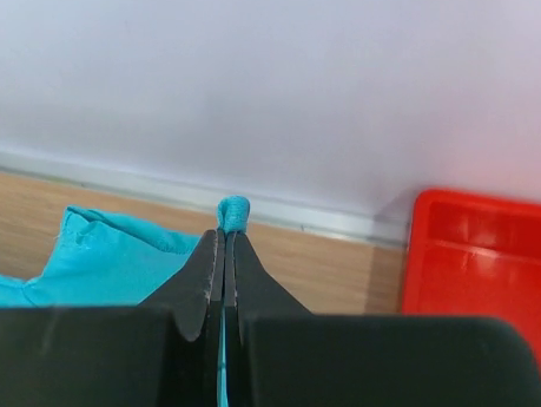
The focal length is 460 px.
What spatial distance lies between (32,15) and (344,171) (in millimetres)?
310

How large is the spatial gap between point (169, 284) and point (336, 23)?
25.2cm

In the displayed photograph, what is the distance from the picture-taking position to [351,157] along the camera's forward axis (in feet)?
1.42

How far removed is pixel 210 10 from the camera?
0.31m

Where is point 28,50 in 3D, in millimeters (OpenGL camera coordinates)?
(-220, 140, -398)

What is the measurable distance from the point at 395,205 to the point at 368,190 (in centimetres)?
3.9

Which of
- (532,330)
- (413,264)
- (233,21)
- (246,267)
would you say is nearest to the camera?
(246,267)

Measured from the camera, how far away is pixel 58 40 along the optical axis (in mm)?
377

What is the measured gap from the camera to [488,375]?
0.03 metres

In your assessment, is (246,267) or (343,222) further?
(343,222)

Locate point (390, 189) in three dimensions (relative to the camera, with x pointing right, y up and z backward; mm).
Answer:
(118, 14, -466)

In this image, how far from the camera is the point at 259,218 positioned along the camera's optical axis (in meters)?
0.54

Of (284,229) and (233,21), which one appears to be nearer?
(233,21)

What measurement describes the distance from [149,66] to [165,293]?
330 mm

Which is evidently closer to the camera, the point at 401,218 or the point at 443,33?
the point at 443,33

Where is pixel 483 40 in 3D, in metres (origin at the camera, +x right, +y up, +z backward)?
(0.130, 0.100, -0.289)

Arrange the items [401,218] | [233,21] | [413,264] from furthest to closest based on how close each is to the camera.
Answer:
1. [401,218]
2. [413,264]
3. [233,21]

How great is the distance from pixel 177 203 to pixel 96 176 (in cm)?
12.1

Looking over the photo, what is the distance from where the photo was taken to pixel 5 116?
52.2 centimetres

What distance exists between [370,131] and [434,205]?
0.321ft

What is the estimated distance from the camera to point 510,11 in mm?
268

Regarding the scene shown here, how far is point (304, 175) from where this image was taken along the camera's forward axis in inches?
18.95

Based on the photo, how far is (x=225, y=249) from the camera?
0.411ft
